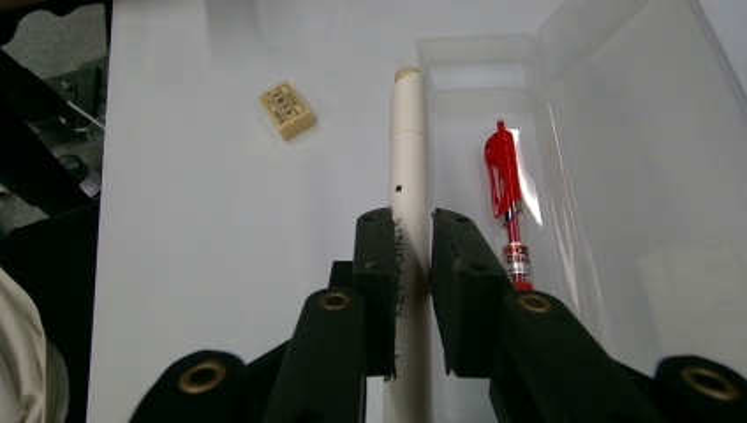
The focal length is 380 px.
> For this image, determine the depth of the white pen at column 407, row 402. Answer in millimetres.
80
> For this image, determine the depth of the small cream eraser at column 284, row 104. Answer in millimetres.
233
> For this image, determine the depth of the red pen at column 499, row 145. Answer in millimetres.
208
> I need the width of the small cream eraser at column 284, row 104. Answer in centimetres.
2.2
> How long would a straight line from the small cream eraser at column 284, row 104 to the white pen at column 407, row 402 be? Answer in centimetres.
19.6
